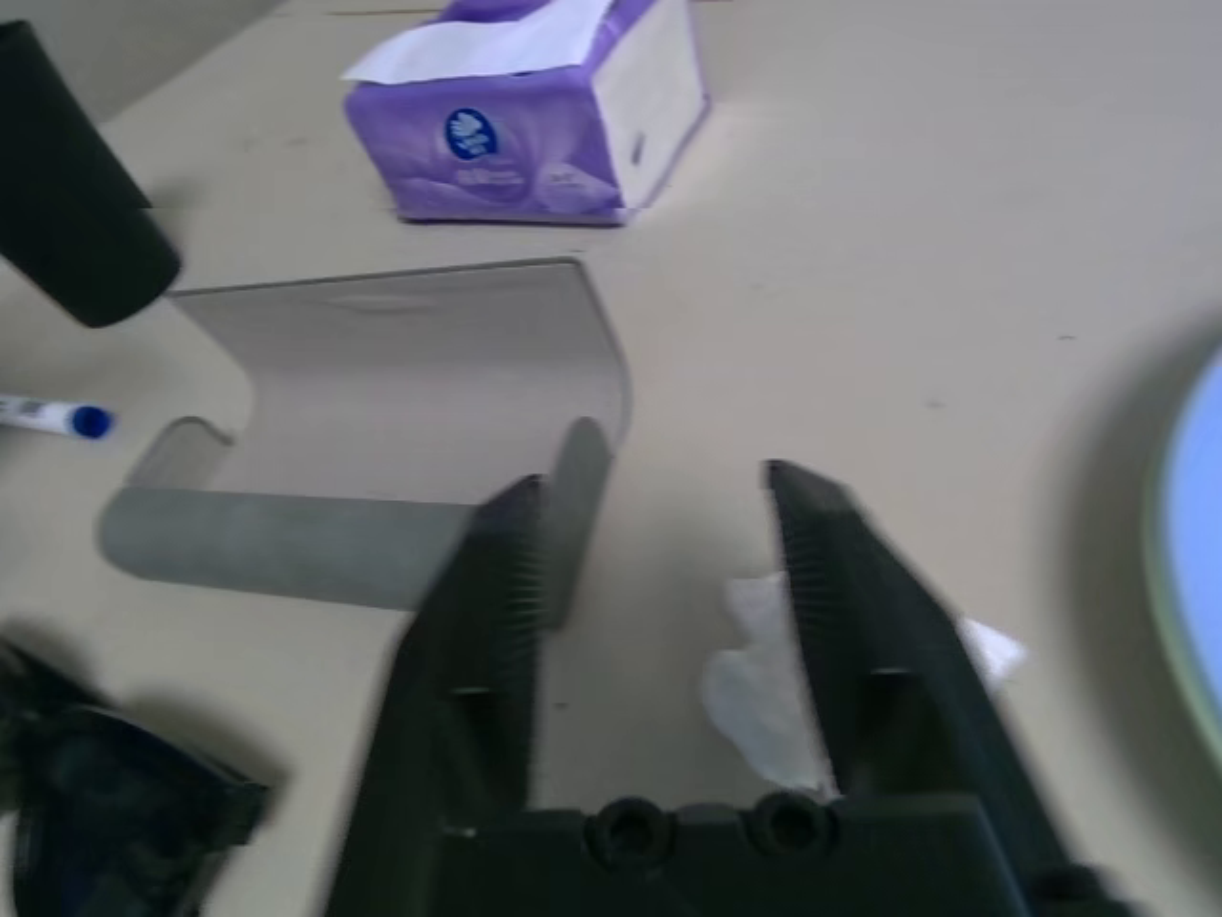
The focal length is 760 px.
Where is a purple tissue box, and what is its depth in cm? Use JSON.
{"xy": [579, 142], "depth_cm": 27.8}
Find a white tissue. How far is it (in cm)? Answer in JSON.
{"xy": [554, 37], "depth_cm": 27.3}
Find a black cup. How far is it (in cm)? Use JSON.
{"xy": [79, 230], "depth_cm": 34.1}
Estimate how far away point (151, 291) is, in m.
0.377
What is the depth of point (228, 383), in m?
0.312
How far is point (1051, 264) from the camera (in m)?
0.224
